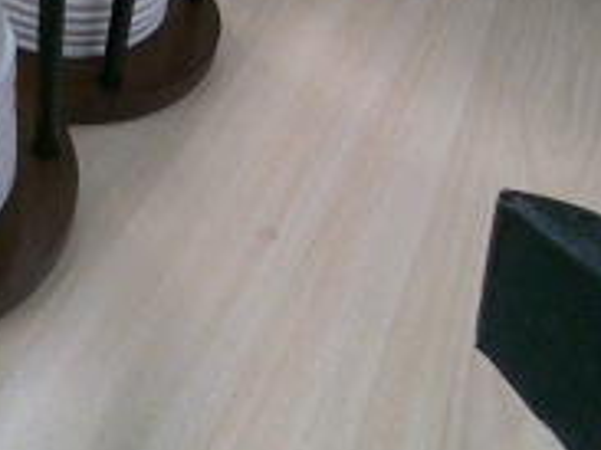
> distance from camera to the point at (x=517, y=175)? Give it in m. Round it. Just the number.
0.28
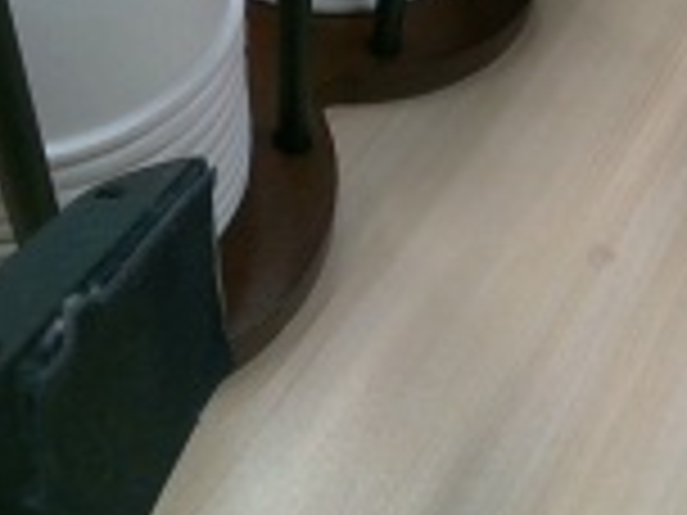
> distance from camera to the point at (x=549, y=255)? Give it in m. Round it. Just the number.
0.21
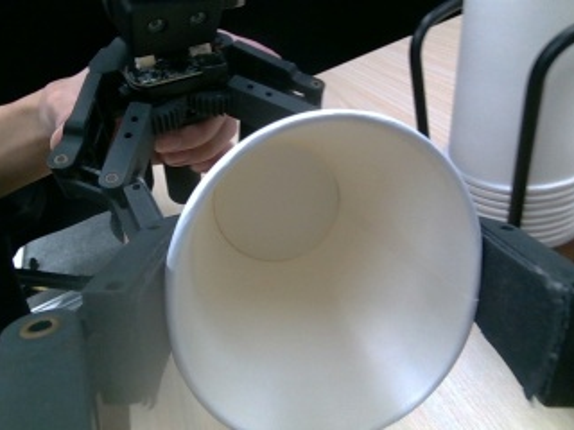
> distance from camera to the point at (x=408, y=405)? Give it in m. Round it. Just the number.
0.09
